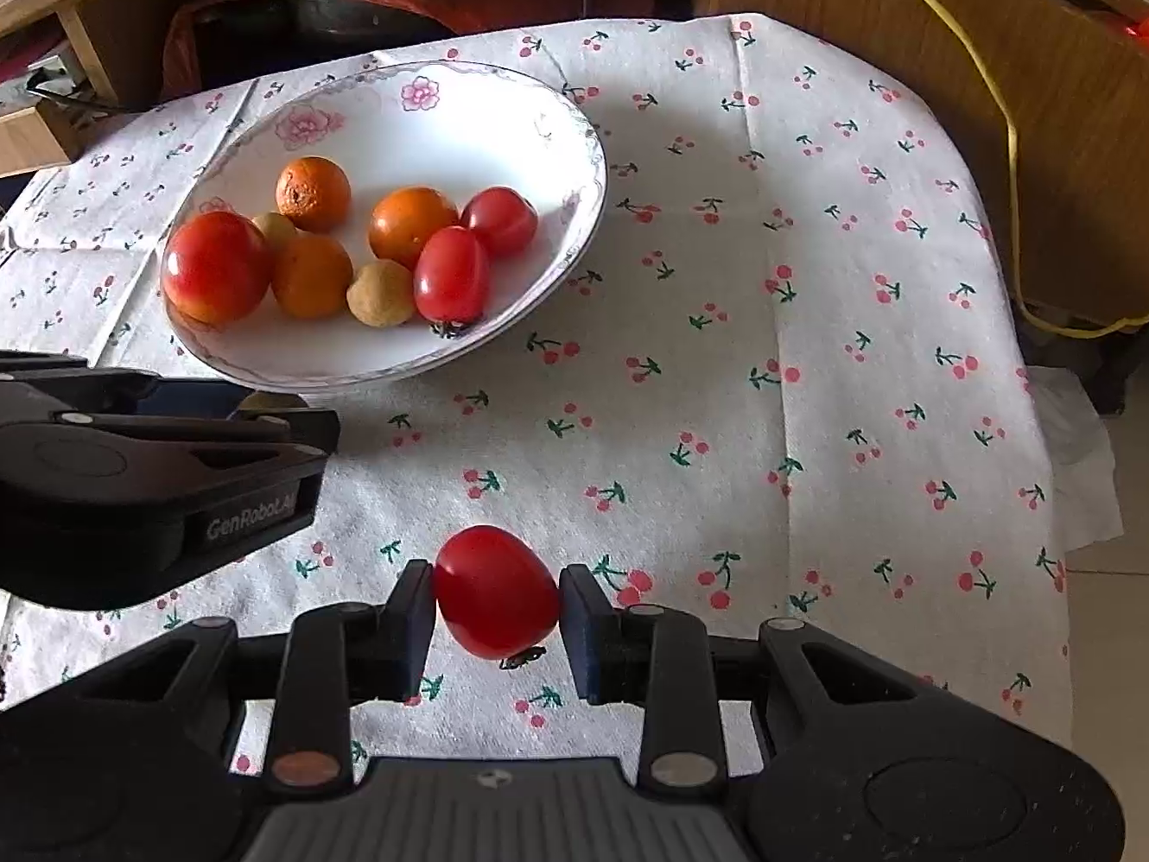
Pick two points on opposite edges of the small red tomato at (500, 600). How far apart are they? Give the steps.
Actual span: about 3.0 cm
Opposite edges: (459, 532), (529, 649)
Apparent span = sqrt((529 - 459)^2 + (649 - 532)^2) = 136 px
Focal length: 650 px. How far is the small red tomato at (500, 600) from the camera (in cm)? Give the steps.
Depth = focal length * actual span / apparent span = 650 * 3.0 / 136 = 14.3 cm
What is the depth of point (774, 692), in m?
0.07
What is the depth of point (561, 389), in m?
0.22
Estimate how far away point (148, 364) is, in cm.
25.8
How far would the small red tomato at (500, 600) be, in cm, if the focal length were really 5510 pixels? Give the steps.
Depth = focal length * actual span / apparent span = 5510 * 3.0 / 136 = 121.5 cm
